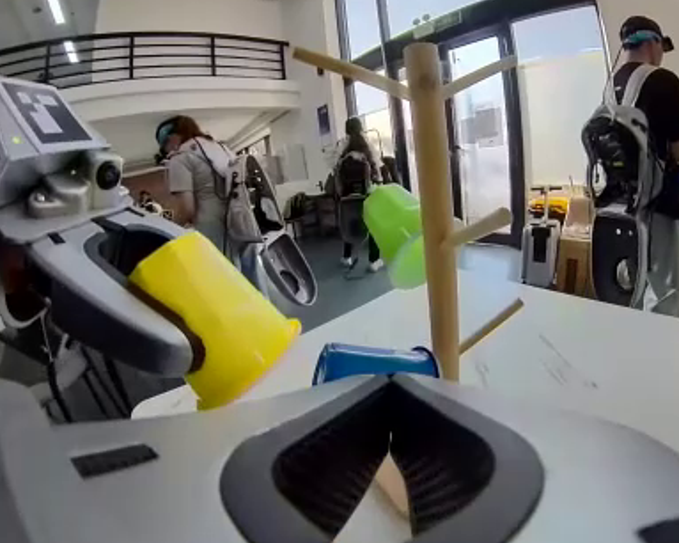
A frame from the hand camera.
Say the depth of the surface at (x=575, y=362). 0.9 feet
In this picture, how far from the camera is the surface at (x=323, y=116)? 12.3 feet
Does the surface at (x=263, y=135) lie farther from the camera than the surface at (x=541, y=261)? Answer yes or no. yes
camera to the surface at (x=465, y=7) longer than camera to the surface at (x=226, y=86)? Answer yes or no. no
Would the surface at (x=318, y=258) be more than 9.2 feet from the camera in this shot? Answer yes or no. yes
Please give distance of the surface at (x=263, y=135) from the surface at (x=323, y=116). 7.8 feet
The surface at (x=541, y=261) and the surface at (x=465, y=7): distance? 9.1 feet
